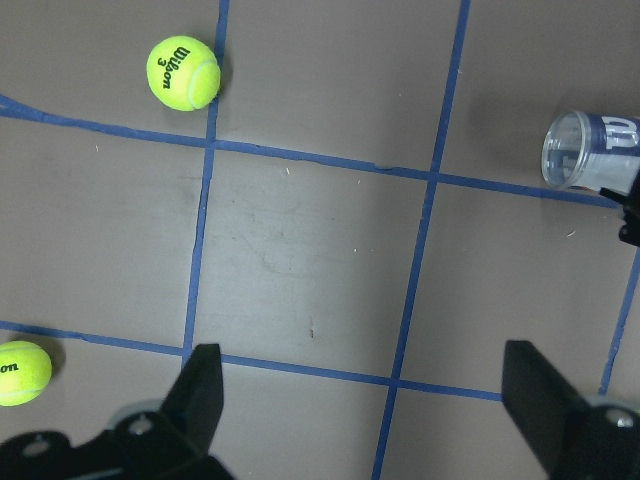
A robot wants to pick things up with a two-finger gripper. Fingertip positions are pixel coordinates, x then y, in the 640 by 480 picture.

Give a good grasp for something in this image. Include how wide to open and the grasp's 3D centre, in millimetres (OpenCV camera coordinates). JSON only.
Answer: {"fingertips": [[166, 116], [208, 33]], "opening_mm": 88, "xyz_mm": [-136, -156, 450]}

